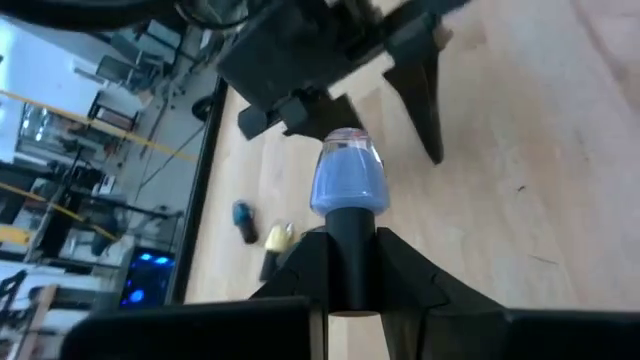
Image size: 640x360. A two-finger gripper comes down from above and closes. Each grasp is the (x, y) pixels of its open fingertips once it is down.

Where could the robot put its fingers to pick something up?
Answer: [[239, 234], [258, 212]]

